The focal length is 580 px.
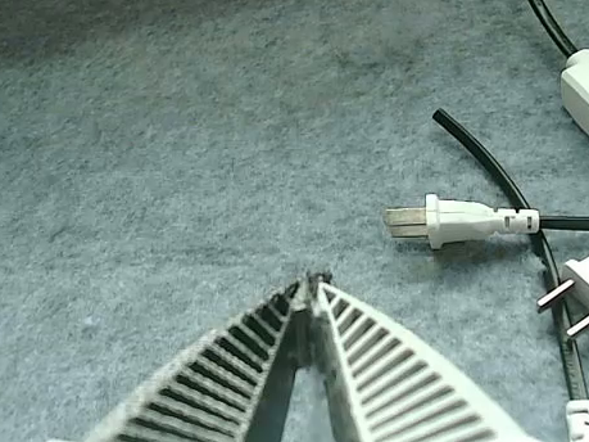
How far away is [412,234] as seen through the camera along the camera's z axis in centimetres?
20.7

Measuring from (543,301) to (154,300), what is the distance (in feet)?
0.497

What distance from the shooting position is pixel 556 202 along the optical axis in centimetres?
20.8

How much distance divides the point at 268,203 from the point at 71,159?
0.432ft

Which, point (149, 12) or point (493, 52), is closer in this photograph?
point (493, 52)

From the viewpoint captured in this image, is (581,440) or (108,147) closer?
(581,440)

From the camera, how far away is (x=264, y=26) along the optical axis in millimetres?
338

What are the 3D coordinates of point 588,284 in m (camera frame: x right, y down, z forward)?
(0.090, 0.019, 0.173)

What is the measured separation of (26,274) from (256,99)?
13.8 centimetres

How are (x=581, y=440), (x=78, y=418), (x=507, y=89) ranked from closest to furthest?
(x=581, y=440) < (x=78, y=418) < (x=507, y=89)

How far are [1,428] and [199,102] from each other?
17.7cm

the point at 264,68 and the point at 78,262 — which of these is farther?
the point at 264,68

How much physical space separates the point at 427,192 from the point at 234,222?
0.279 feet

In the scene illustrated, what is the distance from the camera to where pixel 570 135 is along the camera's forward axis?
0.223 m

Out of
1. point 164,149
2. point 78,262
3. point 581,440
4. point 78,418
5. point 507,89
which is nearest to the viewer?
point 581,440

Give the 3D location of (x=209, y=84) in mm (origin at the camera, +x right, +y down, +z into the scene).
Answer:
(-47, -76, 323)

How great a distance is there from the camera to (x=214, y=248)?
25.1cm

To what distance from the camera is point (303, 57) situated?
309mm

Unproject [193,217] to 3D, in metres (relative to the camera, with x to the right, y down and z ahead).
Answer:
(-0.046, -0.002, 0.266)

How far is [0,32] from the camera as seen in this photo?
0.448m

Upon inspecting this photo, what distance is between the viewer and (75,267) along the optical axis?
0.272 m

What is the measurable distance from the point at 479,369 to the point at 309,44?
0.200 metres

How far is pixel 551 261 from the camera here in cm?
19.2
